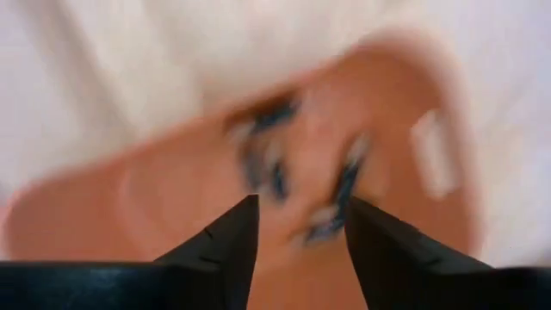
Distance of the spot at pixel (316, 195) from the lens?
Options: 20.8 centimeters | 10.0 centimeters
20.8 centimeters
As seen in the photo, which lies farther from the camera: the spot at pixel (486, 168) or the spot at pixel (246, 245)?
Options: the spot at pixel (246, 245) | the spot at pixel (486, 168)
the spot at pixel (486, 168)
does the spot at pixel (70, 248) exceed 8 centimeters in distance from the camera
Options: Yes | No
Yes
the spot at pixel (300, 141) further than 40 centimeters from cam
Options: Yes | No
No
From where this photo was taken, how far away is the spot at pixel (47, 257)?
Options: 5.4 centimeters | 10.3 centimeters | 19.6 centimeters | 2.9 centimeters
19.6 centimeters
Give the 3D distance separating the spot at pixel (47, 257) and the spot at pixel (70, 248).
1.7 centimeters
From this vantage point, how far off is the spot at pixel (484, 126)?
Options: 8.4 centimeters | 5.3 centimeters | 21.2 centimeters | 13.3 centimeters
21.2 centimeters
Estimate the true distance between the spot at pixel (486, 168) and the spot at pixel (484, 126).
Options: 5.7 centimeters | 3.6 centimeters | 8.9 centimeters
3.6 centimeters
